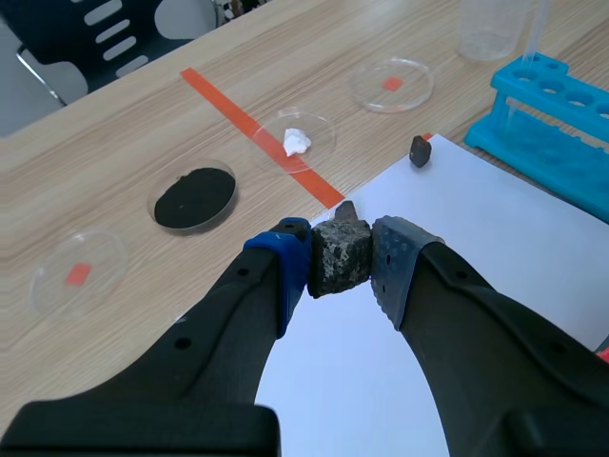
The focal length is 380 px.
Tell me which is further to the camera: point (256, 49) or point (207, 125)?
point (256, 49)

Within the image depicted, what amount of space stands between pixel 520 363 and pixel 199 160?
0.38 metres

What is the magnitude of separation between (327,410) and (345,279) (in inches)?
5.54

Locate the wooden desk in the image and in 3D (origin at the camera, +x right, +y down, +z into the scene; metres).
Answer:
(125, 125), at (-0.225, -0.136, 0.459)

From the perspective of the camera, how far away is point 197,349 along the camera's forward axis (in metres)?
0.07

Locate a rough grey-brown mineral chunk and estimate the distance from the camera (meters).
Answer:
(338, 251), 0.137 meters

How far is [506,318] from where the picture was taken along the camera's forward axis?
80mm

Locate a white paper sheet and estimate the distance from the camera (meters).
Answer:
[457, 239], 0.300 meters

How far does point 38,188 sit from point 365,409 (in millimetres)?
417

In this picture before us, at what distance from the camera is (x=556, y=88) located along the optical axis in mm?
290

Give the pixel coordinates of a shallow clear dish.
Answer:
[195, 199]

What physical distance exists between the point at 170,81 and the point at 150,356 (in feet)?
1.68

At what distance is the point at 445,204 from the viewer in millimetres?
322

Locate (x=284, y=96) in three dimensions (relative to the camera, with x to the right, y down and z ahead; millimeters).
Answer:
(-28, -165, 445)

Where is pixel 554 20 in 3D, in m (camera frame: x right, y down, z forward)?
(0.301, -0.263, 0.453)

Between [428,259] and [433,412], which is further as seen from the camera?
[433,412]

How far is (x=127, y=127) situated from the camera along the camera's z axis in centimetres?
45.7

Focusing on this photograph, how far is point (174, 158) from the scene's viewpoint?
410 mm

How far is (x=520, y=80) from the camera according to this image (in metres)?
0.29

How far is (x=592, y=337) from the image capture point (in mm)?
243

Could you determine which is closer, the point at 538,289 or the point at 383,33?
the point at 538,289
